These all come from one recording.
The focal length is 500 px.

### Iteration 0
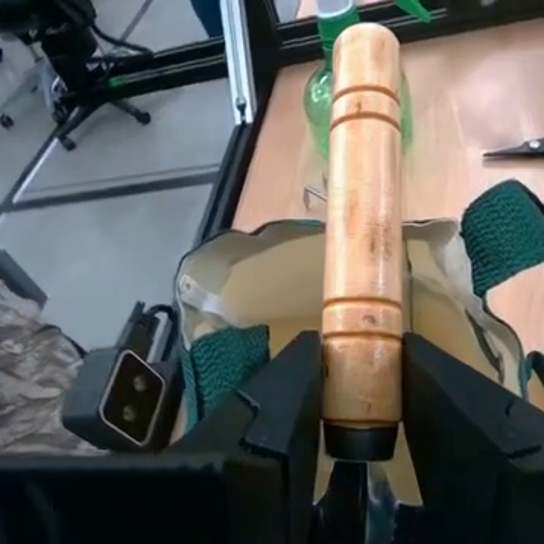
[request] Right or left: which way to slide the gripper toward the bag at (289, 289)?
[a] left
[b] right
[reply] a
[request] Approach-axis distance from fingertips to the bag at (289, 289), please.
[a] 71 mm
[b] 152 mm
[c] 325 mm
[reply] a

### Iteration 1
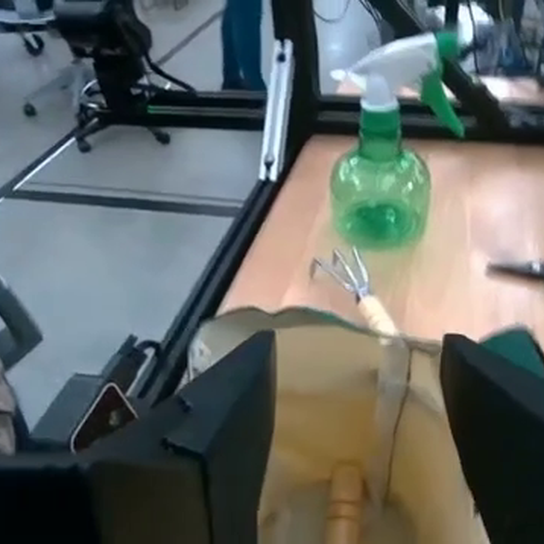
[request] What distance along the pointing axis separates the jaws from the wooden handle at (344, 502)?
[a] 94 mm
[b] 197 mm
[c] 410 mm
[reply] a

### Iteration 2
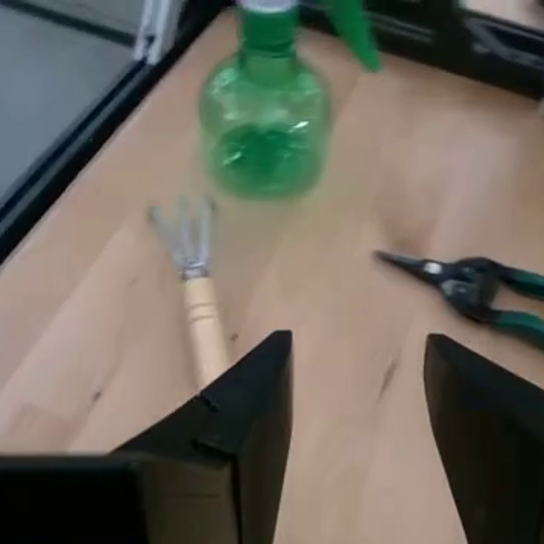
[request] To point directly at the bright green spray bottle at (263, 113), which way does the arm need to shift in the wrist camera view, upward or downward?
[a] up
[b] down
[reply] a

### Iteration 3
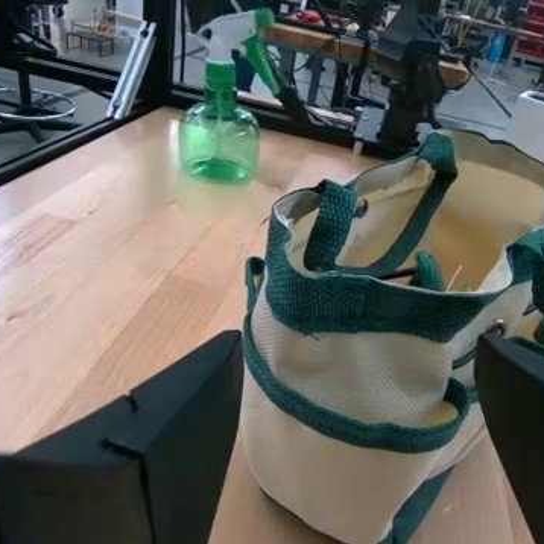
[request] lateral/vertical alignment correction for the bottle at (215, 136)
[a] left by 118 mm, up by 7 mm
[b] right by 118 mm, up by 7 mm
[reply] a
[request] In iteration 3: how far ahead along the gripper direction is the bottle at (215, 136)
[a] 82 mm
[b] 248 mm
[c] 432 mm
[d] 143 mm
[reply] c
